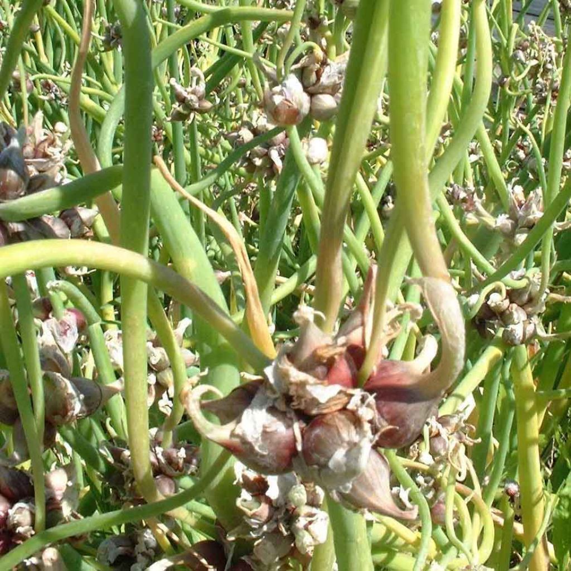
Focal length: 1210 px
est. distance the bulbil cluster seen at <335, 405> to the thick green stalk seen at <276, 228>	20.2 centimetres
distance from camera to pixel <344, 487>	38.9 centimetres
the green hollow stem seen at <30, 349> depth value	46.1 centimetres
